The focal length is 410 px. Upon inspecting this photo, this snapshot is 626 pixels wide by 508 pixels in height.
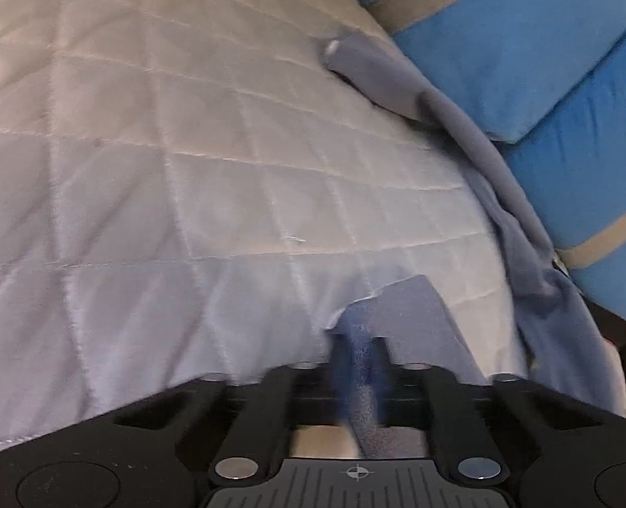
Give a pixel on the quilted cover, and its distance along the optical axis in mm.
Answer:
(139, 129), 141 mm

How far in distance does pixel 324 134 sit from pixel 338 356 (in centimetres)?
14.2

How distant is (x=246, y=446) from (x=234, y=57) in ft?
0.63

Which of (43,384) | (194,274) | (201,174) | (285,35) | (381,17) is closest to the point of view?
(43,384)

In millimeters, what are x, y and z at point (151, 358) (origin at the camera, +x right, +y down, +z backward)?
(-47, 30, -111)

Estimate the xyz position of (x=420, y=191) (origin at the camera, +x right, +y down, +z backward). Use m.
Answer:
(0.074, -0.043, -0.274)

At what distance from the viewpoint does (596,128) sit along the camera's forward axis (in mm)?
384

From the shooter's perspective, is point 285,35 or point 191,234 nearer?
point 191,234

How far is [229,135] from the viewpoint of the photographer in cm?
17.3

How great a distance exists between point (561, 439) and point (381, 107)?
0.892 feet

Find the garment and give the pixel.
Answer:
(404, 316)

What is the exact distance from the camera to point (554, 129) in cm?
40.8

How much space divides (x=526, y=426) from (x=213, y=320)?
98 millimetres

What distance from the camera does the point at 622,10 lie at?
0.33 metres

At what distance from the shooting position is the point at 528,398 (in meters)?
0.08

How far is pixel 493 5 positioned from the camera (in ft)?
1.04

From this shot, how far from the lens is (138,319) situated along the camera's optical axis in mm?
113

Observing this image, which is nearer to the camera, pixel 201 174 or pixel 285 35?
pixel 201 174

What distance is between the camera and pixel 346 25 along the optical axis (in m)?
0.31
